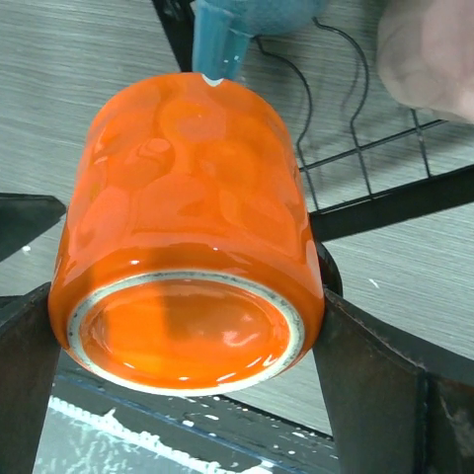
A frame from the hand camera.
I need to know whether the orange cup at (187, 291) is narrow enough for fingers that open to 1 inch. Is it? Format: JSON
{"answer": false}
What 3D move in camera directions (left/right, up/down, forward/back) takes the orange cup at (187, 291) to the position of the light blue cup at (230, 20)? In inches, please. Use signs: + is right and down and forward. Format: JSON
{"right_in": 1, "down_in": -4, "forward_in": 3}
